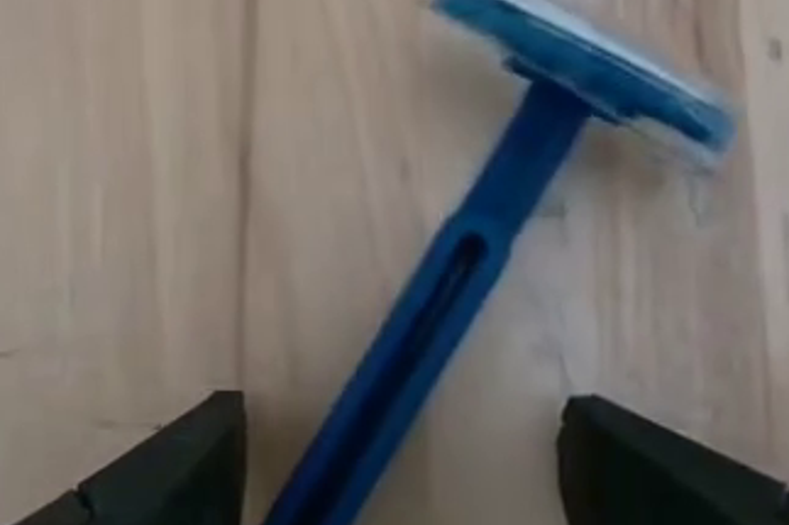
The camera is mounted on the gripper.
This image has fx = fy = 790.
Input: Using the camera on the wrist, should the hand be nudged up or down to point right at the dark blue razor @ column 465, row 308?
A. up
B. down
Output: A
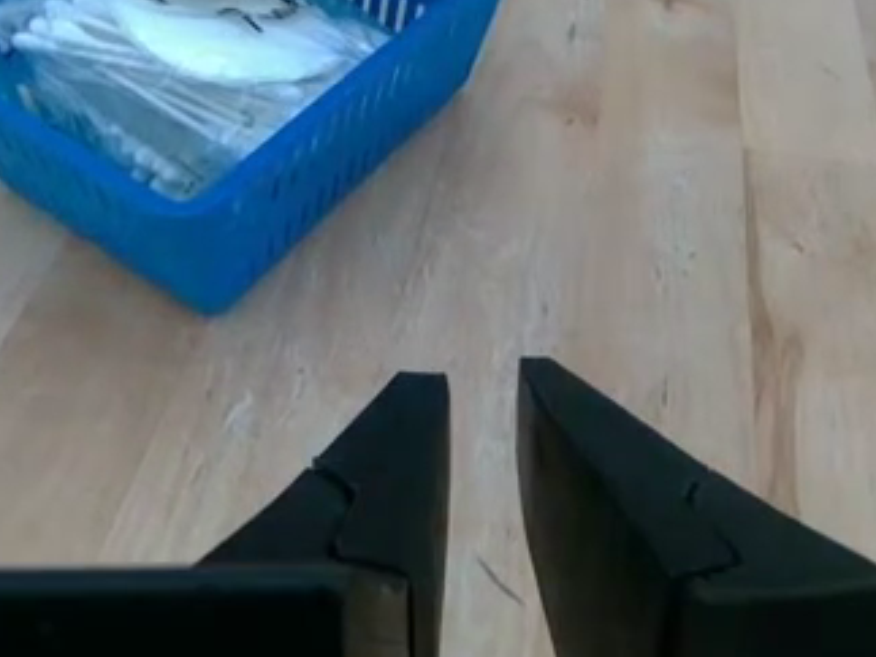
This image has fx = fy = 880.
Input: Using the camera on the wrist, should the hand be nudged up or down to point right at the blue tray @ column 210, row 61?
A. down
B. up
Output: B
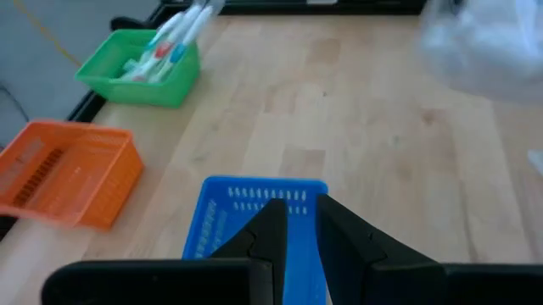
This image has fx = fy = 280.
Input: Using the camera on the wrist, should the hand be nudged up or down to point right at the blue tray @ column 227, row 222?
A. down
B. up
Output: A
